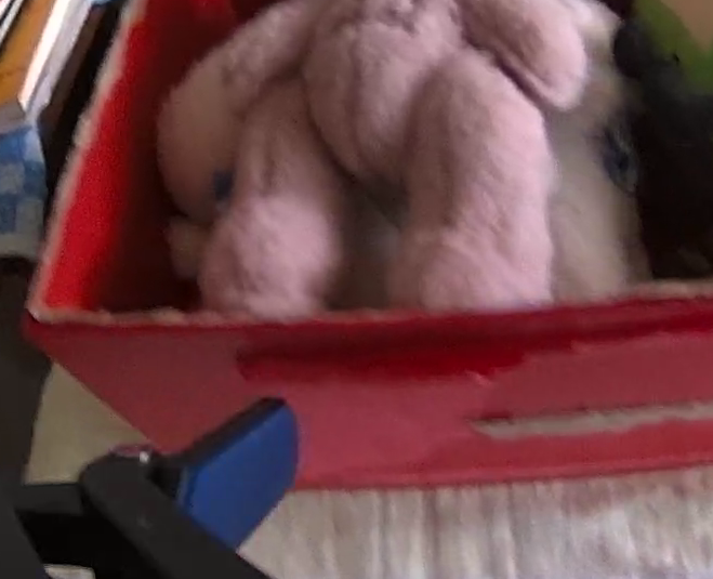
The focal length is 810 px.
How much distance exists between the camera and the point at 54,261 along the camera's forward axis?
0.654 ft

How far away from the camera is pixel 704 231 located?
0.735 feet

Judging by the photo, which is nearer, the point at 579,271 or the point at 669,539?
the point at 579,271

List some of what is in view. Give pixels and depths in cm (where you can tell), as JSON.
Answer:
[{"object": "white plush", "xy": [595, 188], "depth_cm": 22.2}, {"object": "pink plush bear", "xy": [404, 57], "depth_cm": 19.6}, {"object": "open red cardboard box", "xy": [520, 380]}]

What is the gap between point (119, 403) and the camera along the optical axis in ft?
0.739

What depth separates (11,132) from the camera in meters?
0.440

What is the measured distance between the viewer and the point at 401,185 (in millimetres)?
205

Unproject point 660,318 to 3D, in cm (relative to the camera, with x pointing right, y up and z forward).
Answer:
(6.4, -0.7, 16.2)

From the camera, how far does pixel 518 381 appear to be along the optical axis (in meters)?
0.196

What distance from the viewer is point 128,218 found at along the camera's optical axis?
0.239m

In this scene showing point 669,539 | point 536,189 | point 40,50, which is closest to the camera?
point 536,189

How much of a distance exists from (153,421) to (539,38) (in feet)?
0.504

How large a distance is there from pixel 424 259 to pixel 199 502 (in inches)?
3.65

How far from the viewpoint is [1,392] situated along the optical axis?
0.872 meters

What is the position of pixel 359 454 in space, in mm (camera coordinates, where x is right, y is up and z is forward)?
(0, -51, 248)

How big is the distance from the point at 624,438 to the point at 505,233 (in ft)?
0.288

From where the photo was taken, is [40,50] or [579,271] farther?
[40,50]

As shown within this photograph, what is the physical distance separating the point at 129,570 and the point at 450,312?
0.099 m
